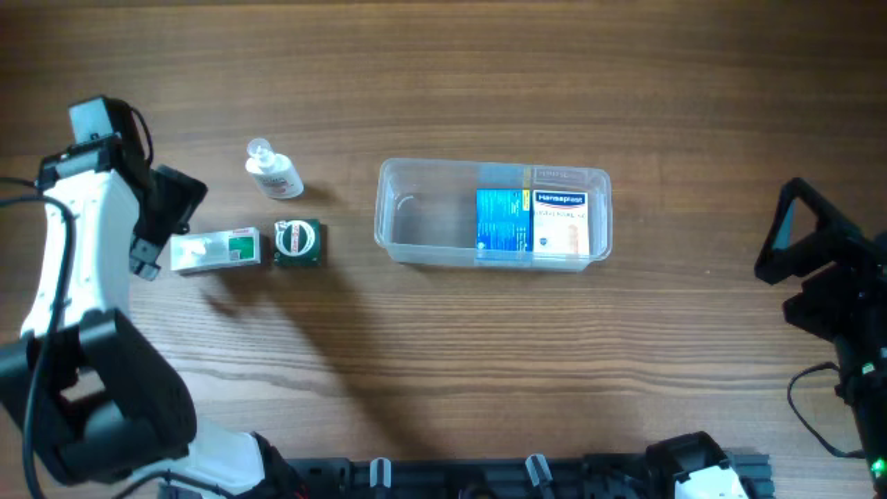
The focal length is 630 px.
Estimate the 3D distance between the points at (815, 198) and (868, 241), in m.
0.048
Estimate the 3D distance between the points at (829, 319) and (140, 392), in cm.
46.2
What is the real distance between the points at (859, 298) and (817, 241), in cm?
4.5
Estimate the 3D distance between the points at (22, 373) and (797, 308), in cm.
50.5
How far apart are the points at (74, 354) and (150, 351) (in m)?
0.050
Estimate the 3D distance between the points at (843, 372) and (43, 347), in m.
0.524
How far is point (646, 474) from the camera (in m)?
0.710
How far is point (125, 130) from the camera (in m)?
0.659
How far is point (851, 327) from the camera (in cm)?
39.2
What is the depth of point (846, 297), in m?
0.390
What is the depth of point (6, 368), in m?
0.416
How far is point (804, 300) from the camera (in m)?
0.404
